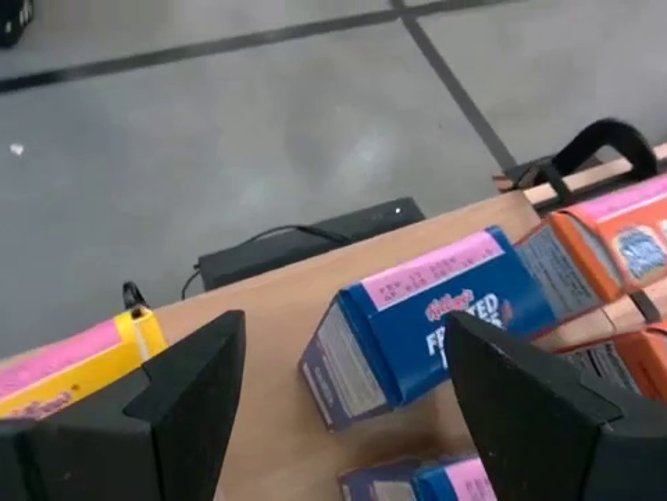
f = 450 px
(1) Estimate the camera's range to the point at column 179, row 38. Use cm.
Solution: Estimated at 171.6 centimetres.
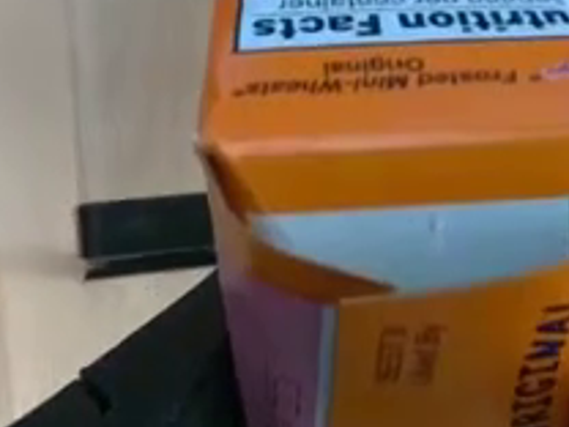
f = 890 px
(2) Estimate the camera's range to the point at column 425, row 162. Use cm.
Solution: Estimated at 6.2 centimetres.
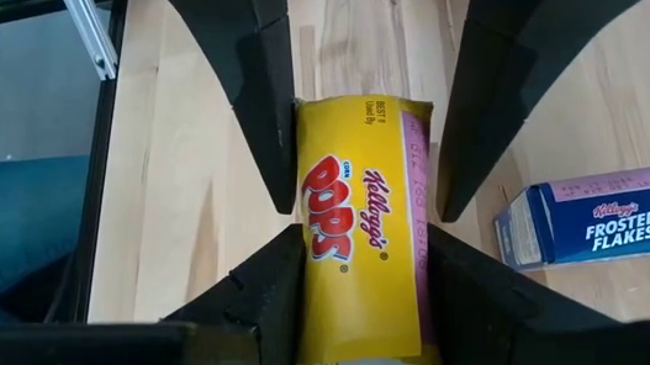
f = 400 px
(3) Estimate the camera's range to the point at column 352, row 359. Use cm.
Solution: Estimated at 7.7 centimetres.
